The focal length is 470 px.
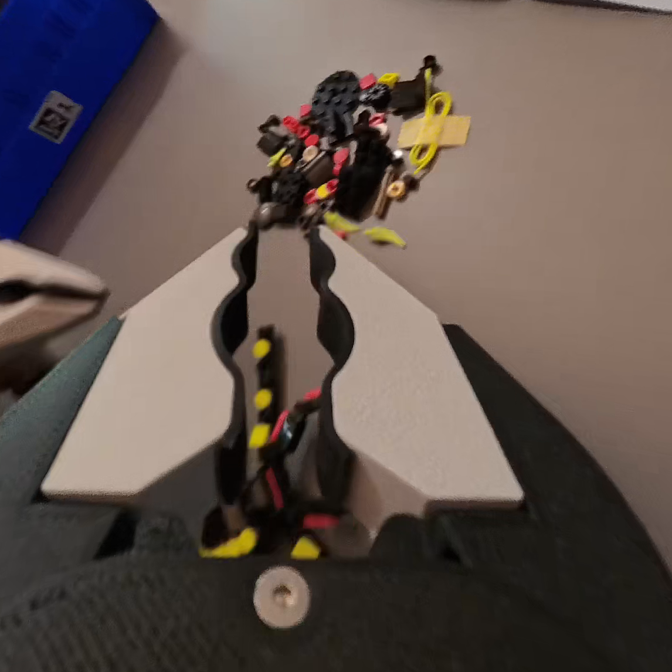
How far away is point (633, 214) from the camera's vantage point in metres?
0.18

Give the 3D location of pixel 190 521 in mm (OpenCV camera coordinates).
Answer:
(-23, 28, 76)

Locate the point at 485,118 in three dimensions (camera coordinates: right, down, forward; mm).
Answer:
(66, -101, 212)

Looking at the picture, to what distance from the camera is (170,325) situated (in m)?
0.09

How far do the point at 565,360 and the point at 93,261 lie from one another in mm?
320

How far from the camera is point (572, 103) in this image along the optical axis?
196 mm

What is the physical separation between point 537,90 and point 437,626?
0.714ft

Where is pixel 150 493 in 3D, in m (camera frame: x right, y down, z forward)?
(-0.026, 0.021, 0.065)

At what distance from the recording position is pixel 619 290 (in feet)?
0.58

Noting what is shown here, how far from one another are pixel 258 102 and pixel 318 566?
29.9cm

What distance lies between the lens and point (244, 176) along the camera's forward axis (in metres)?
0.28

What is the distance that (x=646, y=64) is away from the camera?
18.5 centimetres

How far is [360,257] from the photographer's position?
0.378 feet

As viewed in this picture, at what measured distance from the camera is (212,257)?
0.362 feet

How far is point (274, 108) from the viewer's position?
28.1 cm
